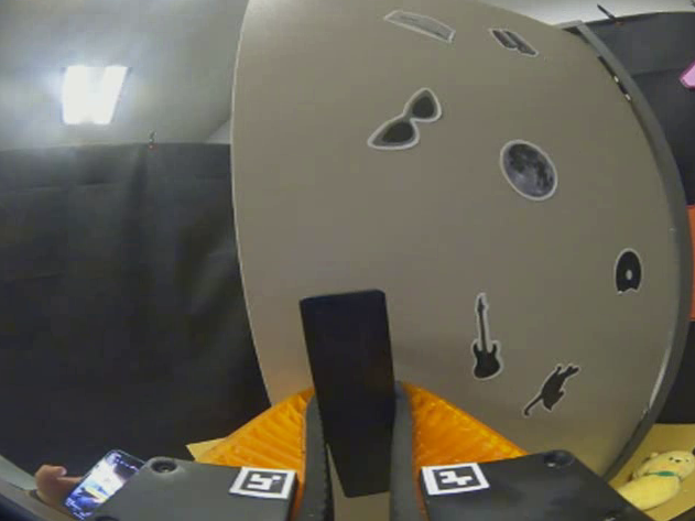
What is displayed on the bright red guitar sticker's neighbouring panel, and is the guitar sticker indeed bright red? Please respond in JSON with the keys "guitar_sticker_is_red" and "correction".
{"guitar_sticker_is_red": false, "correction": "The guitar sticker is black with a pale outline, and it is on a greyish-beige panel with other stickers."}
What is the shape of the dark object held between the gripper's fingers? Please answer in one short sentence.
It is a rectangular block that is taller than it is wide.
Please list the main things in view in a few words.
Stickered panel, gripper, dark block, phone, hand, ceiling light, yellow plush toy.
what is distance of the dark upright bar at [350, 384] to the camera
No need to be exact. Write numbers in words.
twelve centimetres
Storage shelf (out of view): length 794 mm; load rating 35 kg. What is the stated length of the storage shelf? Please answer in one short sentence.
The stated length of the storage shelf is 794 mm.
